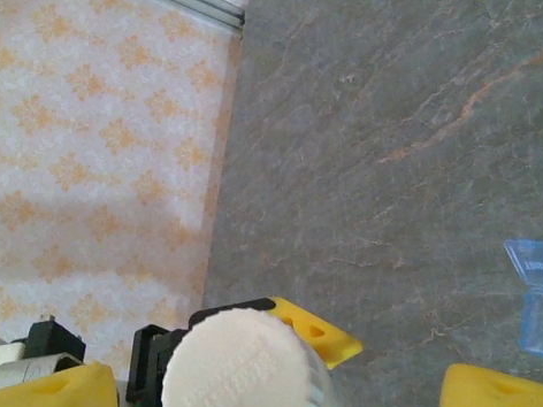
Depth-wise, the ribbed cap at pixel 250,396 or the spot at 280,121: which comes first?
the ribbed cap at pixel 250,396
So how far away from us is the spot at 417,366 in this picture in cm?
about 35.8 centimetres
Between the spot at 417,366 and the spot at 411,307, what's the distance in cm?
about 4.7 centimetres
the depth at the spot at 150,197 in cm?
about 76.3 centimetres
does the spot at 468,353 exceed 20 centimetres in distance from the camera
yes
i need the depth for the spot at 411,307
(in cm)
about 37.4 centimetres
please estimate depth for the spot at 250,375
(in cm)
about 11.2 centimetres
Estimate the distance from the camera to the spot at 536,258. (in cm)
about 25.3 centimetres
